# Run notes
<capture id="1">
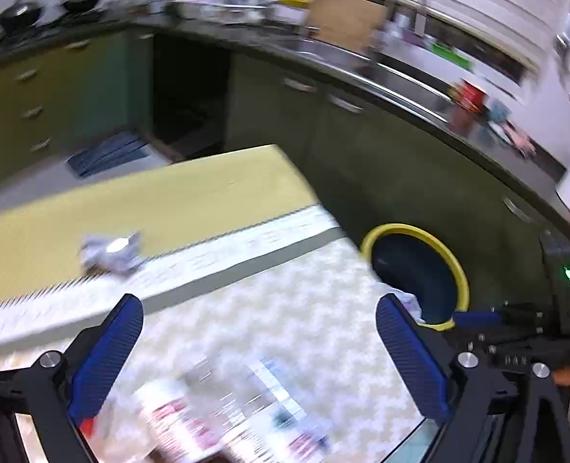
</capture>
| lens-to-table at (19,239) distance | 11.2 inches |
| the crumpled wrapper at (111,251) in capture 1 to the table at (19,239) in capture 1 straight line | 6.3 inches |
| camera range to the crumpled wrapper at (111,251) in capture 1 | 11.8 inches |
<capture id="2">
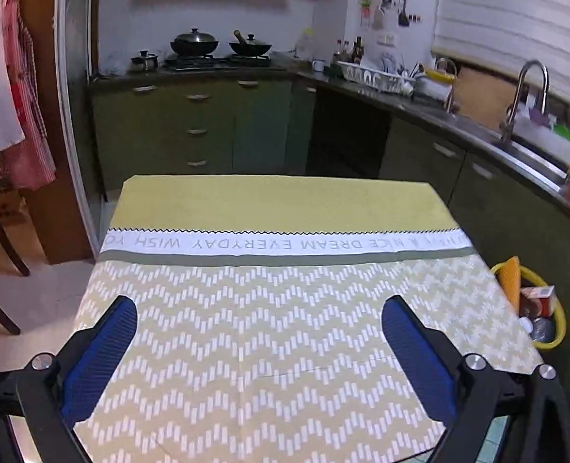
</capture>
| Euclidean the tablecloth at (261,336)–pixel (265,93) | 69.1 inches |
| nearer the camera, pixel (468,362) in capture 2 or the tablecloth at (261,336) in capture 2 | Pixel (468,362) in capture 2 |
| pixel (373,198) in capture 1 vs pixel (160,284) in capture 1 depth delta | 25.5 inches |
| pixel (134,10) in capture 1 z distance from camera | 57.1 inches |
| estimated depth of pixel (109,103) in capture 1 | 57.2 inches |
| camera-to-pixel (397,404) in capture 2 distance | 9.9 inches |
